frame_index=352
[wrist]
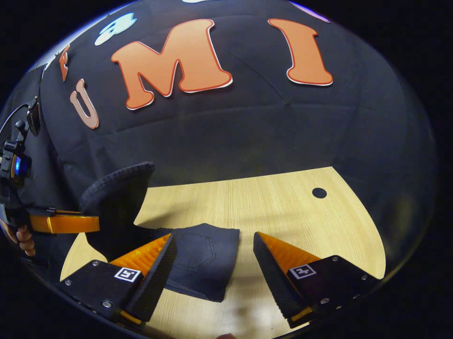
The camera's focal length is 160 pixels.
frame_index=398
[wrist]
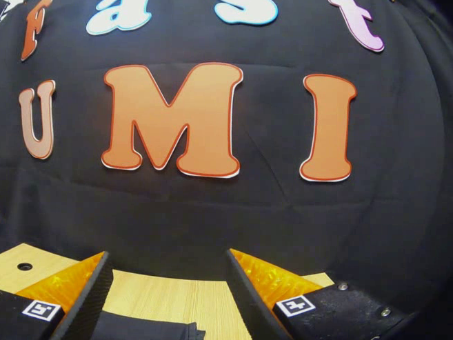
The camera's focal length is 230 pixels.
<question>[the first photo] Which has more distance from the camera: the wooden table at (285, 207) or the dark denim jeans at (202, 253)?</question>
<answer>The wooden table, by depth.</answer>
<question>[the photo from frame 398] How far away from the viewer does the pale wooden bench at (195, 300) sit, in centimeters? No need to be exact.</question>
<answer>Somewhere near 54 cm.</answer>
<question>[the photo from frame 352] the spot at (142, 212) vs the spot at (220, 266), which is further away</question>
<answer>I'd go with the spot at (142, 212).</answer>
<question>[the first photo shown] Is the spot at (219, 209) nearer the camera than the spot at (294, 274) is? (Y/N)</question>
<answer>N</answer>
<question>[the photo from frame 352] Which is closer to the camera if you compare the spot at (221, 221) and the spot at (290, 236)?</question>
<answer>The spot at (290, 236), it seems.</answer>
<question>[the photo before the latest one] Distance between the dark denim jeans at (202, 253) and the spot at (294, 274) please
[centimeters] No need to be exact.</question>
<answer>I get 36 cm.</answer>
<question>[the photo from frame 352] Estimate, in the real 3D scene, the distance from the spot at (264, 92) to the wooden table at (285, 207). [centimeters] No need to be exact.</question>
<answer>It comes to 42 cm.</answer>
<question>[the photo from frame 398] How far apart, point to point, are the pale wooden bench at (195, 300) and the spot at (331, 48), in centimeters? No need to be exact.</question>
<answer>Best guess: 93 cm.</answer>
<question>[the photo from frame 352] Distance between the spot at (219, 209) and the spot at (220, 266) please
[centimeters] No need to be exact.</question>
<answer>Approximately 24 cm.</answer>
